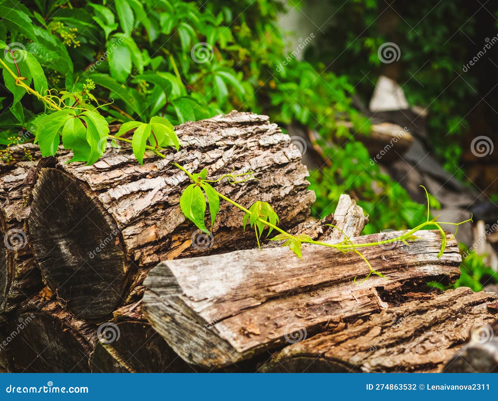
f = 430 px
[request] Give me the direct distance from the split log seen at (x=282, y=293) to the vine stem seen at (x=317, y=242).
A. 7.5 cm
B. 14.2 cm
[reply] A
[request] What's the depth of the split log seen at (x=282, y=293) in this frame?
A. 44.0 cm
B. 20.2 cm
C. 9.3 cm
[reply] A
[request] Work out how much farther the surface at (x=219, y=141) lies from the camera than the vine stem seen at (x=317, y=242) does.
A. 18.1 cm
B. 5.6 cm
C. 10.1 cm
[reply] C
